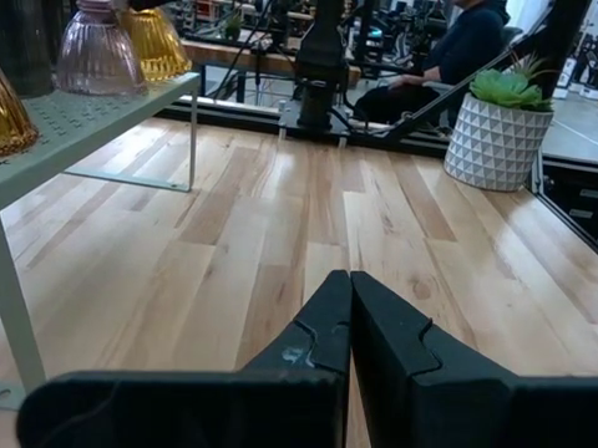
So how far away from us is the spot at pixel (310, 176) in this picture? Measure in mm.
Around 608 millimeters.
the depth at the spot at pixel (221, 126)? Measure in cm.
Around 75.7 centimeters.
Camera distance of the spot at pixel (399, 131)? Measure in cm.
Around 77.2 centimeters.
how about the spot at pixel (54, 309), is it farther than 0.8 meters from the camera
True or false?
False.
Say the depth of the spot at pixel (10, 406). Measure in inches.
Around 9.5 inches.
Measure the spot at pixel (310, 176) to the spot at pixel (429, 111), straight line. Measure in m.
Around 0.310 meters.
